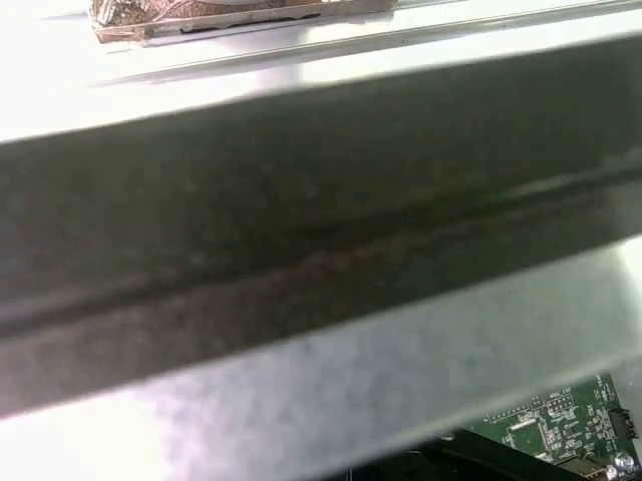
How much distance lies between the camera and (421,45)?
0.750 feet

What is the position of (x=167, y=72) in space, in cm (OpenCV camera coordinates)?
(-7.9, -9.0, 20.4)

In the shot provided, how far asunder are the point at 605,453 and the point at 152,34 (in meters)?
0.30

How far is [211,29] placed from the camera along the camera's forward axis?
210mm

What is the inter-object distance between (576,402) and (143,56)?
0.27 m

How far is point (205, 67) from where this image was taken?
0.680 ft

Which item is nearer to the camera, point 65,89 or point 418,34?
point 65,89

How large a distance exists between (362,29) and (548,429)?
0.23m

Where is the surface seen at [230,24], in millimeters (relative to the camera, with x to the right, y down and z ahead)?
(-47, -118, 209)

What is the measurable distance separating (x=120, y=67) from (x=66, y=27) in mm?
33

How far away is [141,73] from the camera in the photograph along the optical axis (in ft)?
0.66

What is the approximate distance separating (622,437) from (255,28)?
0.27 metres

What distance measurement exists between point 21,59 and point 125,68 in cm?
4.7

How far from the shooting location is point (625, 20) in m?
0.25

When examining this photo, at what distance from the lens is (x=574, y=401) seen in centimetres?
18.3

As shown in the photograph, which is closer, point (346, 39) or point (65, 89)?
point (65, 89)

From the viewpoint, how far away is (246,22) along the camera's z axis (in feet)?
0.69

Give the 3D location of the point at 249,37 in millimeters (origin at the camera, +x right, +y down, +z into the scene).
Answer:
(-38, -113, 213)

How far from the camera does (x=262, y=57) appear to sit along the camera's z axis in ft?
0.70

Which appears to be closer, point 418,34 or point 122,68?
point 122,68

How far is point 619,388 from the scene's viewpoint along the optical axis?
198 millimetres
